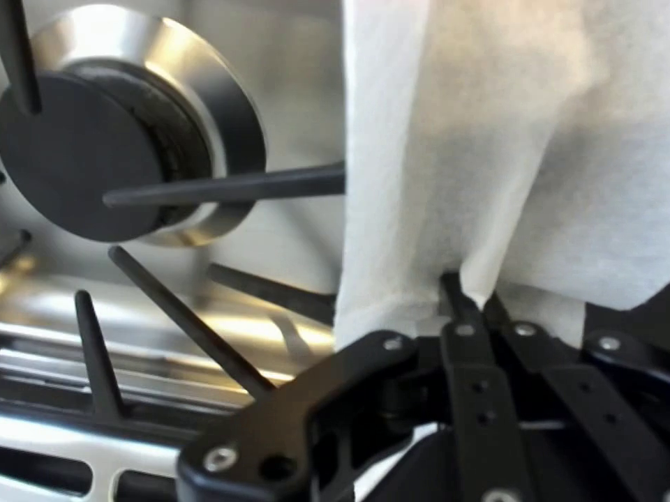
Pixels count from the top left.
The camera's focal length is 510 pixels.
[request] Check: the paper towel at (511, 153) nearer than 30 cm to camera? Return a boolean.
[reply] true
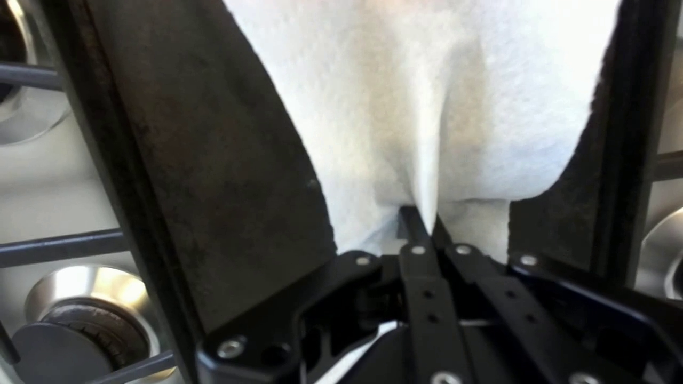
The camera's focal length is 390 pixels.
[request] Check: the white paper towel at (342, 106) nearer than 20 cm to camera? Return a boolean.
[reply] true
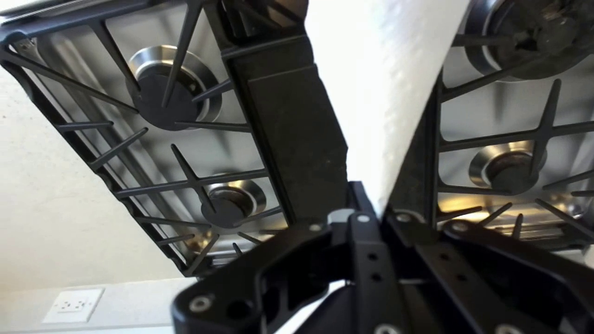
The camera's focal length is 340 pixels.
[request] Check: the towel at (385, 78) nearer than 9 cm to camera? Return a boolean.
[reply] false
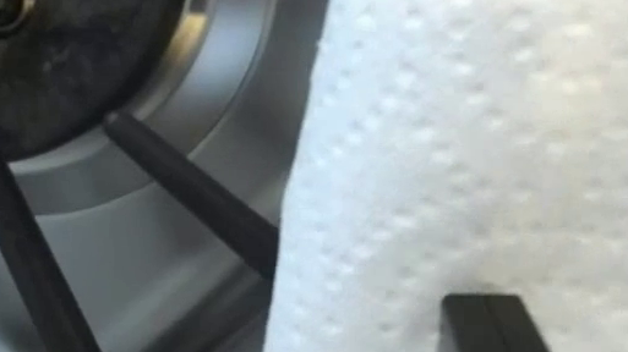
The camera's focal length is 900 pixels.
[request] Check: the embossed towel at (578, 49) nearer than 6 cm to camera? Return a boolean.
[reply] false
